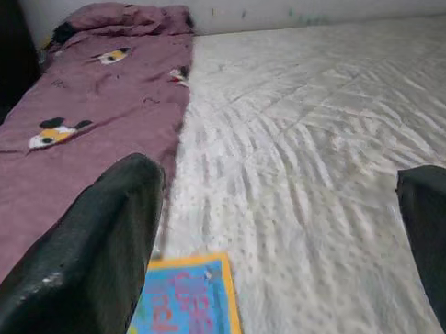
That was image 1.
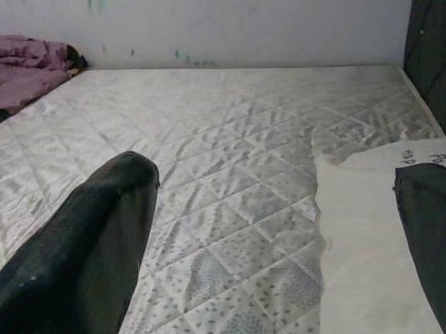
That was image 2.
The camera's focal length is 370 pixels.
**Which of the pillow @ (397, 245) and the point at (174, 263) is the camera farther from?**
point at (174, 263)

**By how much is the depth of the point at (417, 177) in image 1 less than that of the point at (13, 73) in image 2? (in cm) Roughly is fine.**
144

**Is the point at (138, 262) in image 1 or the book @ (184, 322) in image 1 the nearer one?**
point at (138, 262) in image 1

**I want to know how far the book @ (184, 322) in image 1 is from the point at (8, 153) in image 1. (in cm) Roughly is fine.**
57

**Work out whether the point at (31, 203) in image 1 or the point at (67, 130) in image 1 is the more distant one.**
point at (67, 130) in image 1

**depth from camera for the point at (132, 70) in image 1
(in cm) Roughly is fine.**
110

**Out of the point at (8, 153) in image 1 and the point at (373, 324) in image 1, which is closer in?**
point at (373, 324) in image 1

